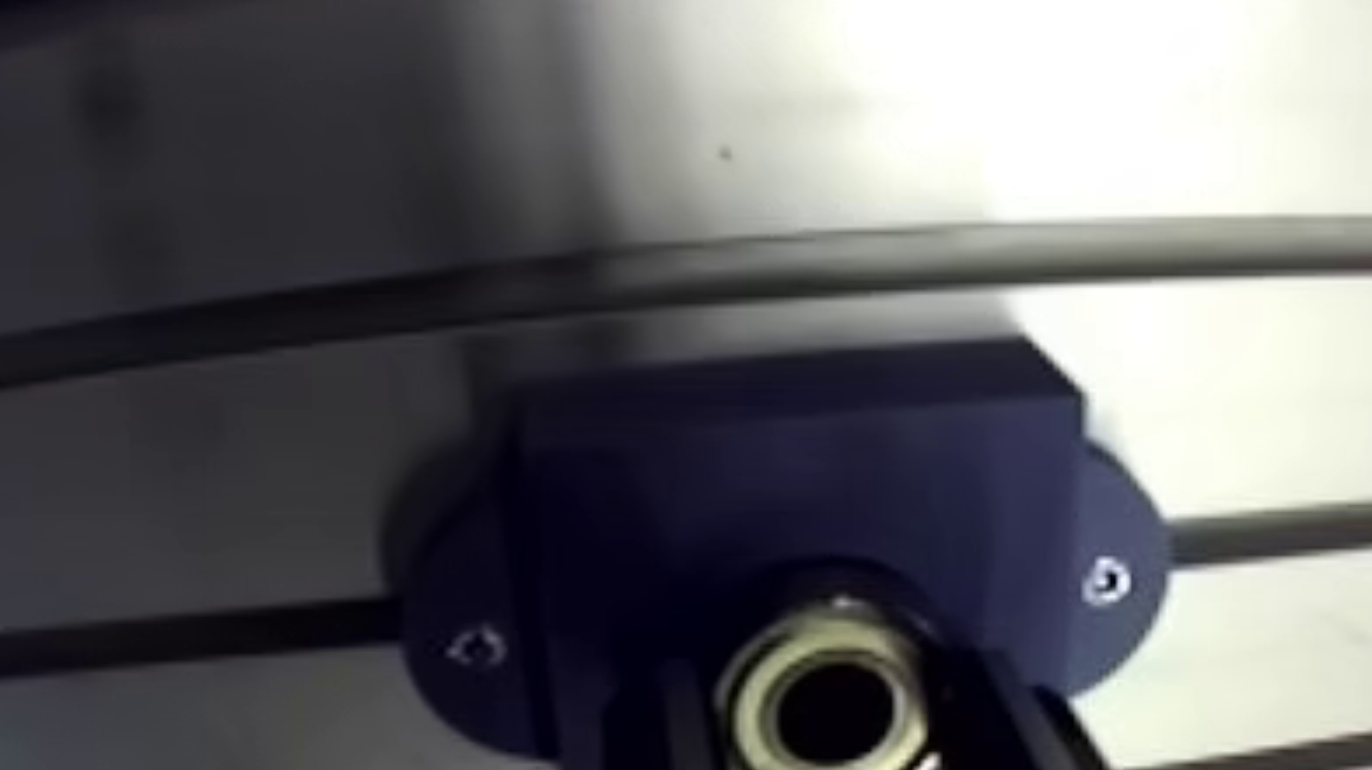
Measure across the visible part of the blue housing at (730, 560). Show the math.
True size: about 10.8 cm
Edges: (408, 648), (1107, 459)
Size in the image = sqrt((1107 - 408)^2 + (648 - 459)^2) = 724 px
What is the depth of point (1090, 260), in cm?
18.8
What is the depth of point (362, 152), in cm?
17.3
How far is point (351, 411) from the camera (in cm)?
19.2
